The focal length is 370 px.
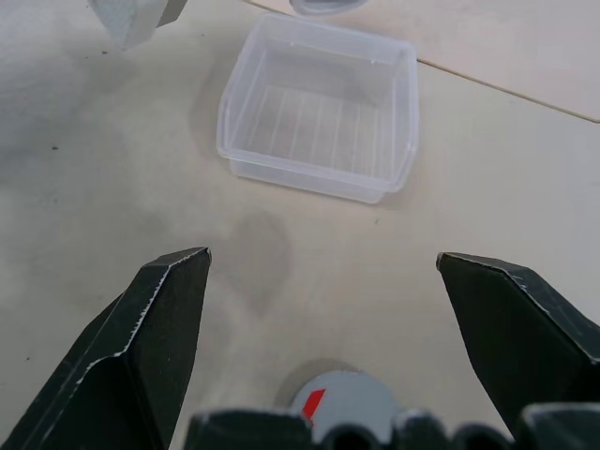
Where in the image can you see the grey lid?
(342, 399)

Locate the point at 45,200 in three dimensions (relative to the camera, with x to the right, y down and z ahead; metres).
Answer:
(-0.137, -0.013, 0.200)

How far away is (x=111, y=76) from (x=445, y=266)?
25.5 centimetres

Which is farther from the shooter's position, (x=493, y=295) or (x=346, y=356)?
(x=346, y=356)

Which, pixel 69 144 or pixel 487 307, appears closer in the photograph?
pixel 487 307

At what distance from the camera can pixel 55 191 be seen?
20.4cm

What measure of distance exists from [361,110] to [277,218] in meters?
0.116

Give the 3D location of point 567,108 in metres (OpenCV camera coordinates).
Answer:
(0.237, -0.101, 0.318)

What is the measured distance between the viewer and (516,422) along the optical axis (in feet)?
0.233

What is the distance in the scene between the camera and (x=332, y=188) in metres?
0.228

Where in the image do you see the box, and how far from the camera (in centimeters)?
[320, 122], 26.0 centimeters

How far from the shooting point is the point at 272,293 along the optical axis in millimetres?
192

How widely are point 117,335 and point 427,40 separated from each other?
0.365 m

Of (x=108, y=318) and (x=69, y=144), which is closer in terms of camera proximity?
(x=108, y=318)

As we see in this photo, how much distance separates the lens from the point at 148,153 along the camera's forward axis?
0.226 m

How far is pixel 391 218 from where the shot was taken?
22.8 centimetres

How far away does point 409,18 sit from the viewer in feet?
1.147

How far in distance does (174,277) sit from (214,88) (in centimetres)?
21.7

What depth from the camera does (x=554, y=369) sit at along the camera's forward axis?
0.204ft
